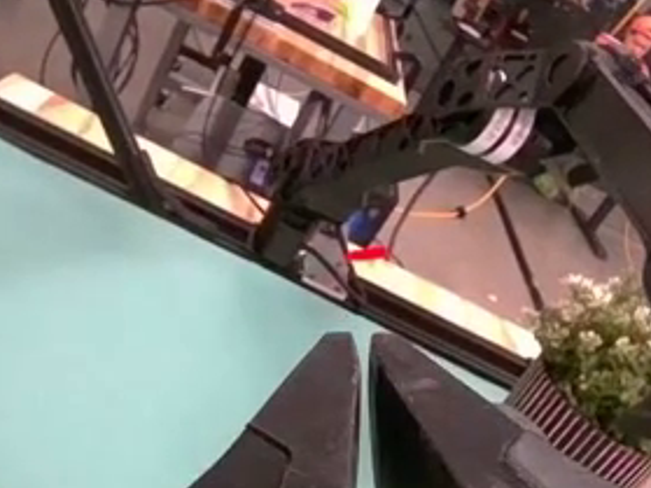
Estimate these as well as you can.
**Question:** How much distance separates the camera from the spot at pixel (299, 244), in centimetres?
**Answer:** I'd say 77.9cm.

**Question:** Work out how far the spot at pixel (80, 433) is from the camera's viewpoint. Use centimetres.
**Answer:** 50.6cm, roughly.

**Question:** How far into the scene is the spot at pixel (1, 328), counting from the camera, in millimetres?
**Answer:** It's roughly 547mm from the lens.

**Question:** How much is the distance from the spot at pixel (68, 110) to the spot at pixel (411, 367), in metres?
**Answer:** Somewhere around 0.830m.

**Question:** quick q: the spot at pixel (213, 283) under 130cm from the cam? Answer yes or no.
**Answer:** yes

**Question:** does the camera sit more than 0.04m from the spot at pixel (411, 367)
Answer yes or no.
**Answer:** yes

